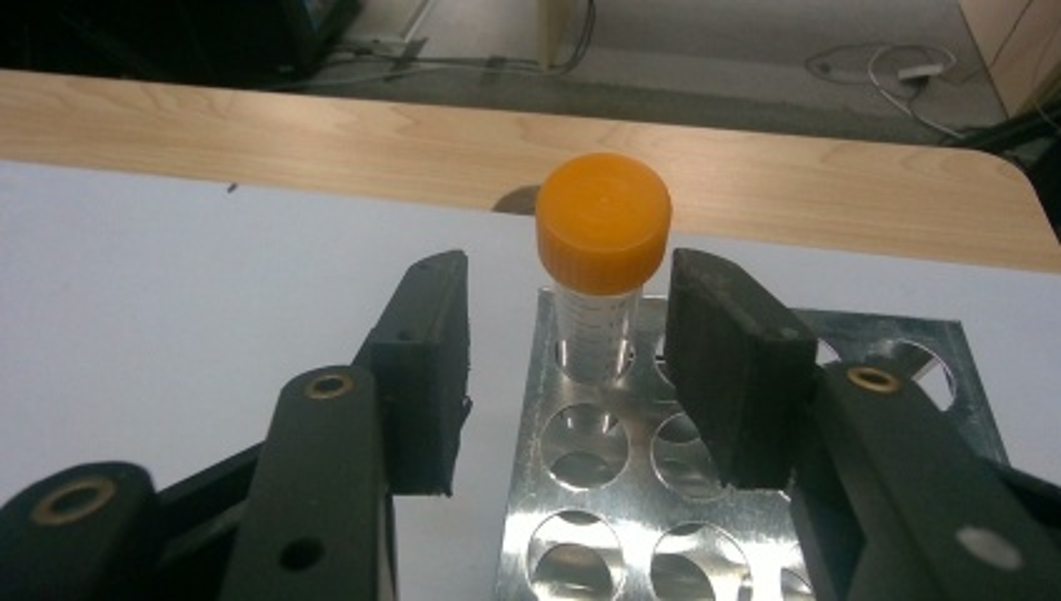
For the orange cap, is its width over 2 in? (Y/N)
N

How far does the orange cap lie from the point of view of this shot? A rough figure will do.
3 in

